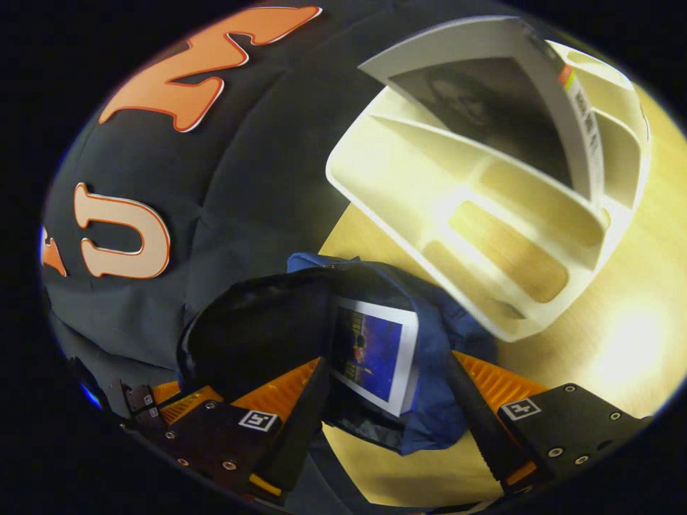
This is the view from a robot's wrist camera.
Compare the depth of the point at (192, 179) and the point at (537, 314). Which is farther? the point at (192, 179)
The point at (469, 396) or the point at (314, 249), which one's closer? the point at (469, 396)
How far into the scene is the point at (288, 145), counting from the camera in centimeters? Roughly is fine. 37 cm
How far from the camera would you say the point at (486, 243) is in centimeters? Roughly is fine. 24 cm
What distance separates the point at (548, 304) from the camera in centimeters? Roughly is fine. 16 cm
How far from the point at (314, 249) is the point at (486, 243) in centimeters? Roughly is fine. 45 cm
